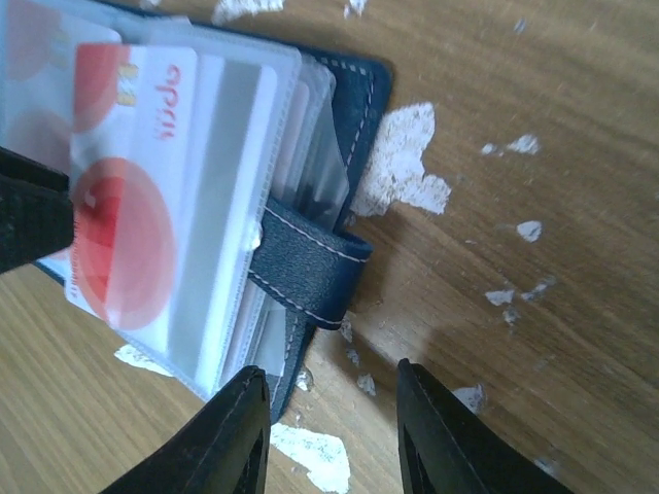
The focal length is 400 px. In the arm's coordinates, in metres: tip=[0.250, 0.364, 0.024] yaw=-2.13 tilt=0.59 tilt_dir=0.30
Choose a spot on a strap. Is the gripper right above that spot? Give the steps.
Strap: pixel (307, 267)
Where the gripper would land: (355, 367)
Gap right in the picture: about -0.006 m
Gap up in the picture: about 0.030 m
Picture right, in the arm's axes = (cos(yaw), sin(yaw)) = (cos(-2.13), sin(-2.13)) = (-0.531, -0.848)
Picture up, in the arm's axes = (-sin(yaw), cos(yaw)) = (0.848, -0.531)
Move = gap right * picture right + gap up * picture up = -0.006 * (-0.531, -0.848) + 0.030 * (0.848, -0.531) = (0.029, -0.011) m
Target = tip + move = (0.250, 0.364) + (0.029, -0.011) = (0.279, 0.353) m
Distance to move = sqrt(0.029^2 + (-0.011)^2) = 0.031 m
Lined up (within 0.02 m)? 0.031 >= 0.02, so no
